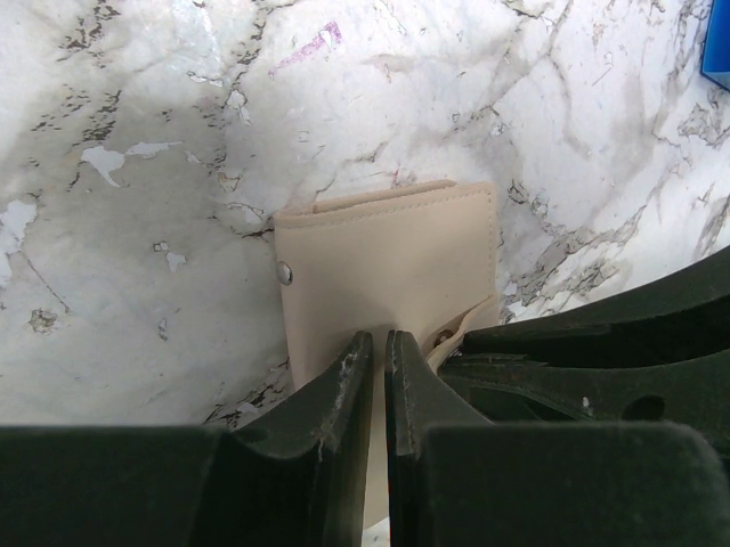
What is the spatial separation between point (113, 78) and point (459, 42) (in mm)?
109

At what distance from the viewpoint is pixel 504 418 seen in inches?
5.44

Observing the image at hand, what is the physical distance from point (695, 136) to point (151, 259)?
311 mm

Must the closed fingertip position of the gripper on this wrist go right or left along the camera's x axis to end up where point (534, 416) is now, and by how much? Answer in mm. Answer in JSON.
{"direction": "right", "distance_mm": 38}

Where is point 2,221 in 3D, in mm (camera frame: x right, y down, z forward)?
(-75, -11, 109)

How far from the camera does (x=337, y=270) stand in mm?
140

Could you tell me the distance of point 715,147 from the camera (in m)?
0.30

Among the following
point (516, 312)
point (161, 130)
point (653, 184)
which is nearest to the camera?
point (161, 130)

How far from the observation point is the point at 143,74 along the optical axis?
0.12m

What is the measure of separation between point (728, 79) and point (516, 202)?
192mm

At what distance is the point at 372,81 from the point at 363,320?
0.240 ft

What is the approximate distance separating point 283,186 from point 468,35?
0.09 m

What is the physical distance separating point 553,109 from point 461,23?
0.203 ft

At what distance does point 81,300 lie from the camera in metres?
0.12

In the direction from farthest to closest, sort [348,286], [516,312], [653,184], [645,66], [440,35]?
1. [653,184]
2. [645,66]
3. [516,312]
4. [440,35]
5. [348,286]

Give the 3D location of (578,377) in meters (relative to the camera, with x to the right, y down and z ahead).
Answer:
(0.049, 0.024, 0.109)

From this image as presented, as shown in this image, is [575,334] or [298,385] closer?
[575,334]

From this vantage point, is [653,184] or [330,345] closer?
[330,345]

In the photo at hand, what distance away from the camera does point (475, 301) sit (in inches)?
6.78

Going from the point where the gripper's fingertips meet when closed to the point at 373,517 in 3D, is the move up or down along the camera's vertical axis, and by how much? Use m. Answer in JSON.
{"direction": "down", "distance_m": 0.065}

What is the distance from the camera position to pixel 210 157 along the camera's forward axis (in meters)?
0.13

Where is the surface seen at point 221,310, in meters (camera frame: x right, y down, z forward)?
(-0.039, 0.010, 0.139)

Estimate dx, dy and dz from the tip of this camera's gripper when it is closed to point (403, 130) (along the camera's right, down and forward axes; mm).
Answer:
(7, -68, 13)

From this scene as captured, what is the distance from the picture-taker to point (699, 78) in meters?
0.28

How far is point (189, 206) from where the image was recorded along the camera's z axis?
0.13 meters

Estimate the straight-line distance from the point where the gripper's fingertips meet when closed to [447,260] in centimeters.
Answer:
3.5

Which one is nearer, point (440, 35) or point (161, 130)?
point (161, 130)
